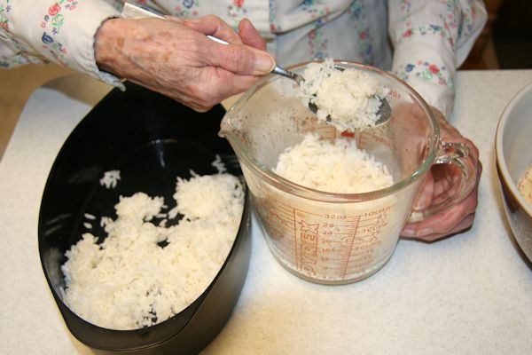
Seen from the camera, which is farther off, the metal spoon at (313, 107) or pixel (202, 137)? Reply in plain English.
Given the metal spoon at (313, 107) and pixel (202, 137), the farther one from the lens is pixel (202, 137).

What's the distance from my viewpoint to the measuring cup handle at (457, 185)? Reply in plain English.
Measured from the camera, the measuring cup handle at (457, 185) is 51.6 centimeters away.

what's the real distance the glass measuring cup at (332, 216) to the measuring cup handle at (457, 185)
Reply in plain English.
Measured in 3D, the distance from the glass measuring cup at (332, 216) to the measuring cup handle at (457, 185) is 10.1 centimeters.

What's the distance from my viewpoint to the glass measuring cup at (332, 216)? Reply in plain English.
The glass measuring cup at (332, 216) lies at roughly 47.8 centimeters from the camera.

What's the camera depth reading for pixel (307, 292)? Reply in plain English.
Measured from the camera, pixel (307, 292) is 54.6 centimeters away.

How far is pixel (202, 137) away from the metal spoon at (313, 107)? Reply in plain English.
A straight line from pixel (202, 137) to the metal spoon at (313, 107) would be 13.4 centimeters long.

